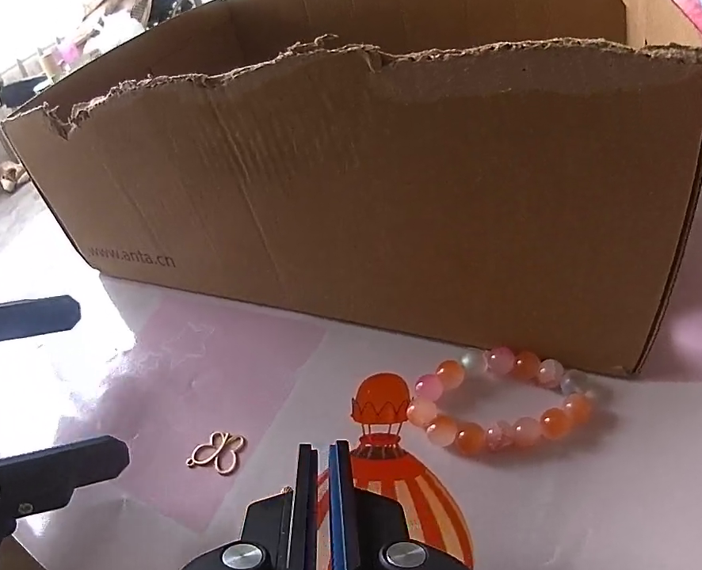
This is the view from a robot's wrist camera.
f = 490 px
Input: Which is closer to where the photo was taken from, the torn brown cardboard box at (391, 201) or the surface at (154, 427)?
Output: the torn brown cardboard box at (391, 201)
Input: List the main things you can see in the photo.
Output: Cardboard box, beaded bracelet, butterfly charm, balloon picture, gripper
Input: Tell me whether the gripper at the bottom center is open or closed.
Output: The gripper is closed or nearly closed, with its jaws close together.
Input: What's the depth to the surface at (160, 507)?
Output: roughly 148 mm
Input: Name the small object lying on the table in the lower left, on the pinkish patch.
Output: A gold-colored butterfly-shaped charm
